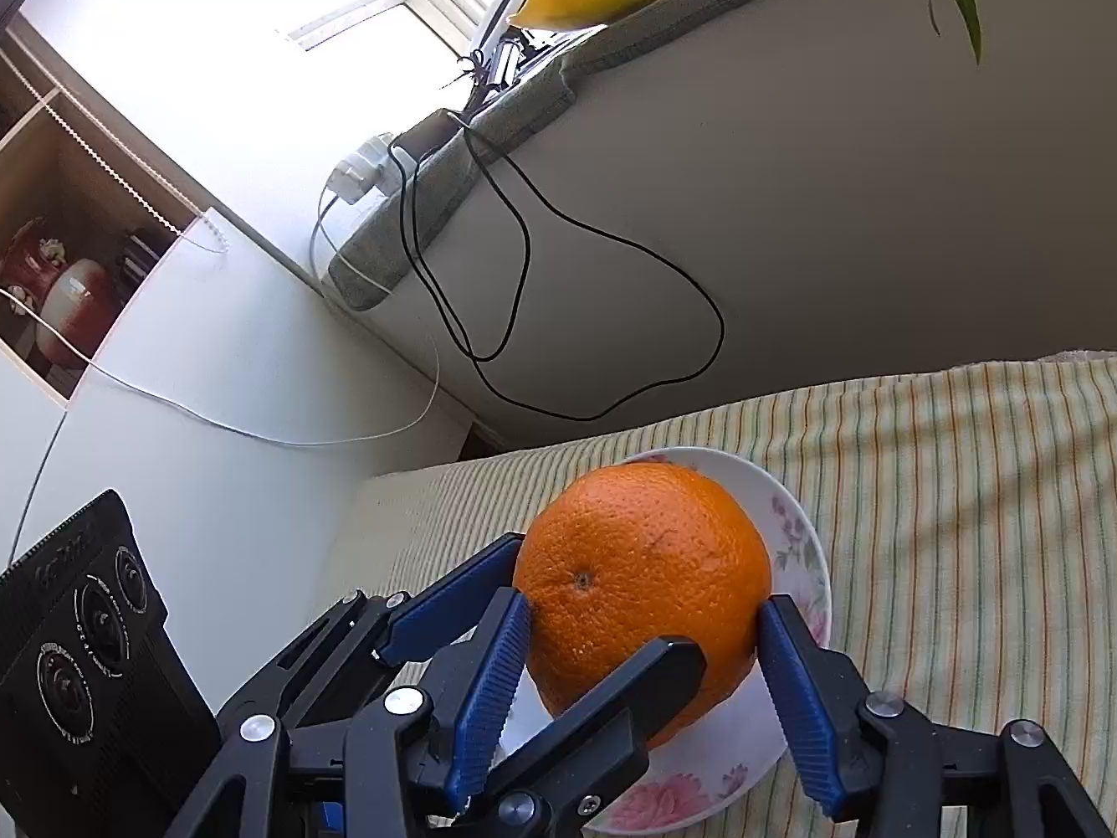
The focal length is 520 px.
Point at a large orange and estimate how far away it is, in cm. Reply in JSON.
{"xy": [645, 549], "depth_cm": 10.9}
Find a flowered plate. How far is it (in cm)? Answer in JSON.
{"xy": [734, 746], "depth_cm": 16.9}
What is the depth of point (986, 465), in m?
0.18
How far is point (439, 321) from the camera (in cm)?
54.9
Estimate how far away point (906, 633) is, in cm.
17.2
